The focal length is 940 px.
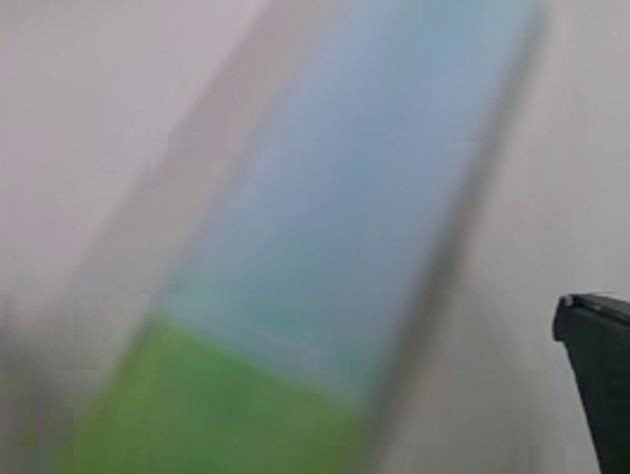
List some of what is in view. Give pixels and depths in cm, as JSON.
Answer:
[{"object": "highlighter", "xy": [280, 330], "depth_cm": 11.5}]

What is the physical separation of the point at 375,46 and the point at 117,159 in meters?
0.046

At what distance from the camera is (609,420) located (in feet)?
0.314

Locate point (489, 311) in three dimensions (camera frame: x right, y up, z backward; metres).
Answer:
(0.021, -0.009, -0.121)

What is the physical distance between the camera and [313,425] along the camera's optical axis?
10.8 centimetres

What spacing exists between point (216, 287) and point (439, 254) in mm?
29

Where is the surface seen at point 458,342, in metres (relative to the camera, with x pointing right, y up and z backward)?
(0.017, -0.013, -0.118)

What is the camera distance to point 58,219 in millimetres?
121

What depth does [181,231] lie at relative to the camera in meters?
0.122

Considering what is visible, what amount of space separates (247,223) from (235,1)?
1.84 inches

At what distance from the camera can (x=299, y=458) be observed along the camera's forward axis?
10.6 centimetres

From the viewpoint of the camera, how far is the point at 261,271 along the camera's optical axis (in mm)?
120

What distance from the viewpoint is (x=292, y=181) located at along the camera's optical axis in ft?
0.427

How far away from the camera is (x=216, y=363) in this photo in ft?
0.364

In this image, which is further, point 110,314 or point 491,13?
point 491,13

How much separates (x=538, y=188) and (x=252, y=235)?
0.042 meters
